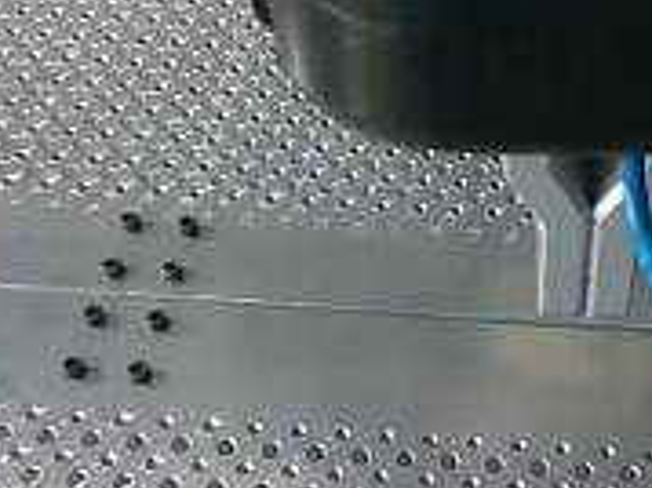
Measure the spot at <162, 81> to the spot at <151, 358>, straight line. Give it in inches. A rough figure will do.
Close to 8 inches.
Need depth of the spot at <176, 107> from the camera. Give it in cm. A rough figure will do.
Somewhere near 65 centimeters.
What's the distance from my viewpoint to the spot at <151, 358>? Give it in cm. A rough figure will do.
Around 54 centimeters.
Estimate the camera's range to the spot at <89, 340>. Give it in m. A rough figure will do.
Maybe 0.55 meters.
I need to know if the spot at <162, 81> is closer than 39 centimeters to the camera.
No
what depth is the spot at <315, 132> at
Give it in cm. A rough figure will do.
63 centimeters from the camera.
